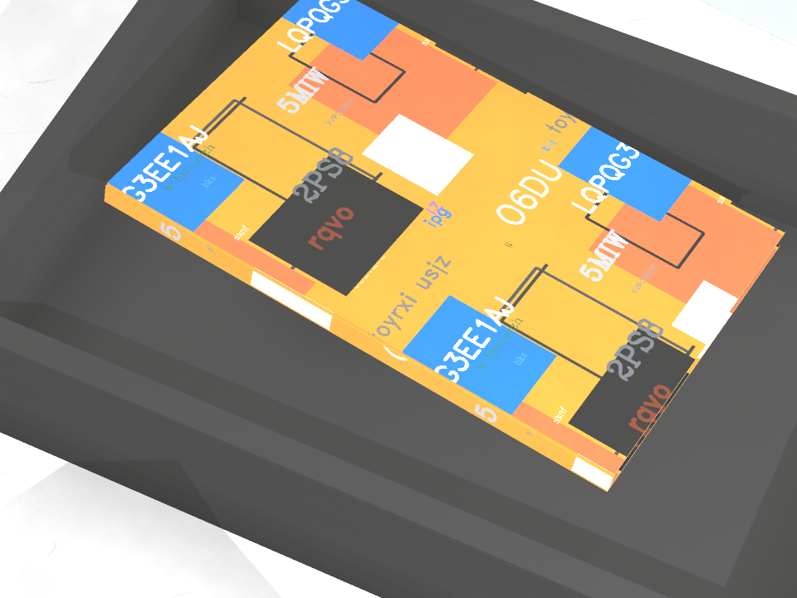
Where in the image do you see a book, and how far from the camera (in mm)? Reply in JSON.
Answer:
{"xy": [453, 229], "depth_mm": 917}

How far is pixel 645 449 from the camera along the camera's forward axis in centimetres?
94.9

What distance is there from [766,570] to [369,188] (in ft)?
0.741

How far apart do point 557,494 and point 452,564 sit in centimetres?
9.1

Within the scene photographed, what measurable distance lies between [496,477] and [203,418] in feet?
0.456

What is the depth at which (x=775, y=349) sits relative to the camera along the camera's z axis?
3.210 feet

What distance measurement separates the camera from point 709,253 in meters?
0.931

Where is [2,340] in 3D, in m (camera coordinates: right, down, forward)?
(-0.157, 0.016, 0.889)

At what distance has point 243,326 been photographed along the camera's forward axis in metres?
0.981

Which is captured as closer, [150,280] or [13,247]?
[13,247]

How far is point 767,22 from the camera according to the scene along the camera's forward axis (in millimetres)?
2111

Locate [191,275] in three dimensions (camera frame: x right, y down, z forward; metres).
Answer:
(-0.092, -0.011, 0.996)

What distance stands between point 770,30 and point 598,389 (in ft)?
4.245

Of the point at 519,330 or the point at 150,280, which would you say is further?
the point at 150,280

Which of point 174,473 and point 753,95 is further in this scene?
point 753,95

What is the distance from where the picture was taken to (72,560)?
919 mm

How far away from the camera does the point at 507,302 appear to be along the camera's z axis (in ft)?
2.939

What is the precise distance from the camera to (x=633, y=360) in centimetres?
88.6
